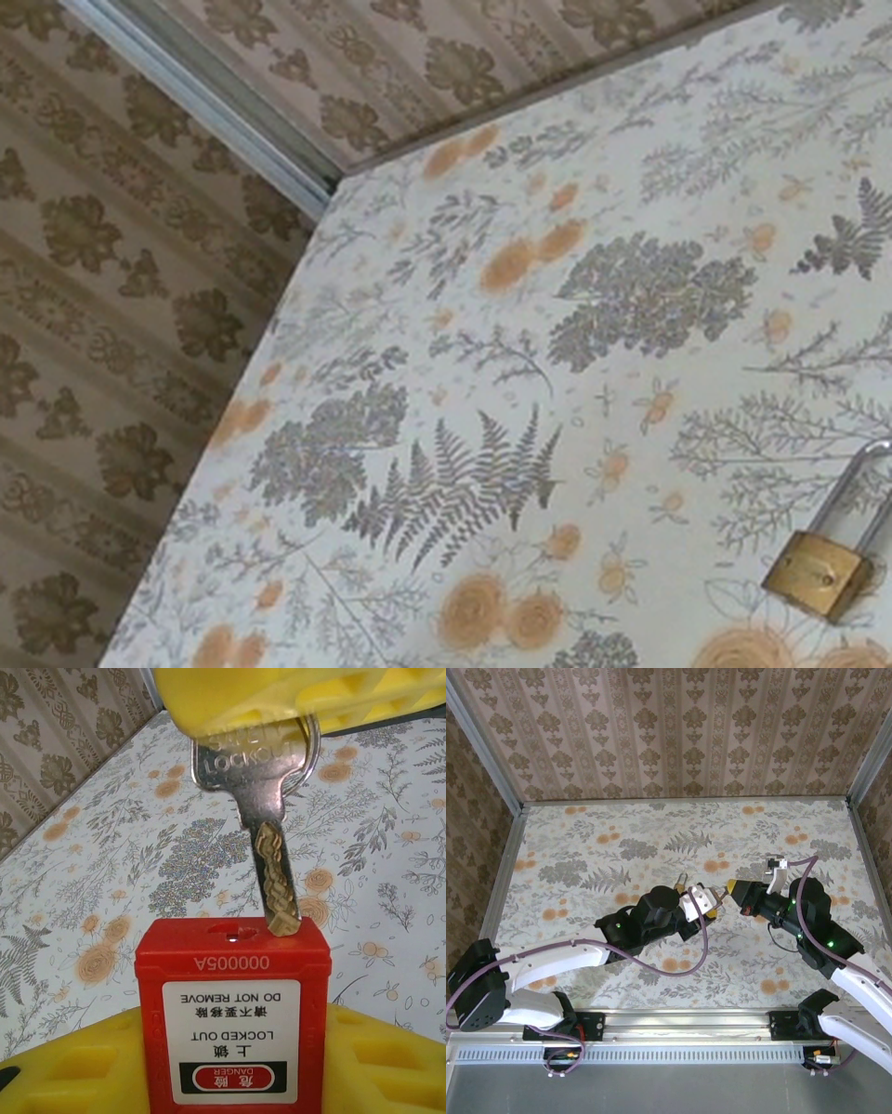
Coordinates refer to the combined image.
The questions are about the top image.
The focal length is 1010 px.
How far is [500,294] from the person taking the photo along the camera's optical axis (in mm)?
629

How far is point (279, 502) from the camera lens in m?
0.663

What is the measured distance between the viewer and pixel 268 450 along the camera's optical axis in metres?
0.713

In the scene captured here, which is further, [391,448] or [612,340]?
[391,448]

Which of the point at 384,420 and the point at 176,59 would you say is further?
the point at 176,59

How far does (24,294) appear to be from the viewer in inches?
30.91

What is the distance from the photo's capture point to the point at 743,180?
1.753 ft

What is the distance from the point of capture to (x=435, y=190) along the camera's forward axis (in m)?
0.770

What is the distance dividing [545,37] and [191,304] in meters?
0.375

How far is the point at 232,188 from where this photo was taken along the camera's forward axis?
0.928 metres

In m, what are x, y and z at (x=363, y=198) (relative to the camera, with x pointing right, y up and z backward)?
(-0.070, 0.112, -0.856)

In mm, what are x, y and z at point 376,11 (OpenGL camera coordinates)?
(-54, 244, -788)

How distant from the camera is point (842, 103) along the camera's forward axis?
0.519 m

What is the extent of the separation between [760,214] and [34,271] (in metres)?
0.560

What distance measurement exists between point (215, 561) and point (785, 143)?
17.36 inches

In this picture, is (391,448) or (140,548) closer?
(391,448)

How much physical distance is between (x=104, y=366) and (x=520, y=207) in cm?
38.2

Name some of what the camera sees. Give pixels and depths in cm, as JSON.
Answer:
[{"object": "brass padlock", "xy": [815, 569], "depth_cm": 36.2}]
